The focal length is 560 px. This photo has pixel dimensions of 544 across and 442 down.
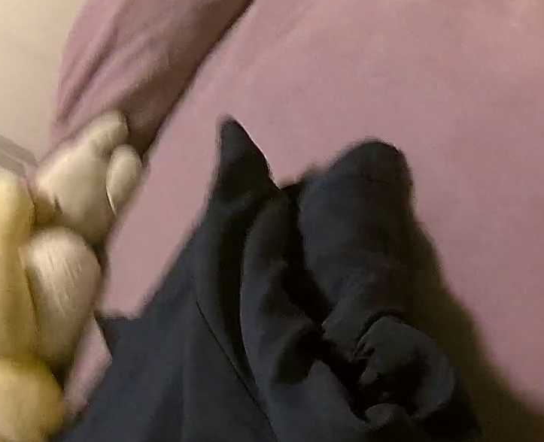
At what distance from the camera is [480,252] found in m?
0.222

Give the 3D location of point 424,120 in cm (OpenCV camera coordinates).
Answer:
(8.4, -5.9, 30.7)

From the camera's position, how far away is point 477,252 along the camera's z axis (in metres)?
0.224

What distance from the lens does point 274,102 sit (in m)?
0.509

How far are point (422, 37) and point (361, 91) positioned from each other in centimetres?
5.8

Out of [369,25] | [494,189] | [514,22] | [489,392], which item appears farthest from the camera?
[369,25]

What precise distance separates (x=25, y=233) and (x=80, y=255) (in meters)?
0.098

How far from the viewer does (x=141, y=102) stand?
0.848m

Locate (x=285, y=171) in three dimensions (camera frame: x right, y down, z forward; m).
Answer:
(0.010, -0.037, 0.421)

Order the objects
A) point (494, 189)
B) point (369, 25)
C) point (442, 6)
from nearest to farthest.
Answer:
point (494, 189) → point (442, 6) → point (369, 25)

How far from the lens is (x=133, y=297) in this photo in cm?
59.7

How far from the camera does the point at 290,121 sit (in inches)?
17.99

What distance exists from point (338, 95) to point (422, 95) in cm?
9.9

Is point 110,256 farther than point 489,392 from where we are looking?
Yes

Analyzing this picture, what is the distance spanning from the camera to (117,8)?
0.831m

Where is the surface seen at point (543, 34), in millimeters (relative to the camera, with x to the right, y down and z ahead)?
(134, -104, 258)

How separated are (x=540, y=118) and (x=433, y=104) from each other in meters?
0.084

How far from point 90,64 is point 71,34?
0.357 feet

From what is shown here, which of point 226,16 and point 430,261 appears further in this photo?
point 226,16

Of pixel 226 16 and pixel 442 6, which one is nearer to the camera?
pixel 442 6

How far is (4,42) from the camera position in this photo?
6.463 feet

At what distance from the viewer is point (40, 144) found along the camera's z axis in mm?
2174

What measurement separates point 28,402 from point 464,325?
64.9cm
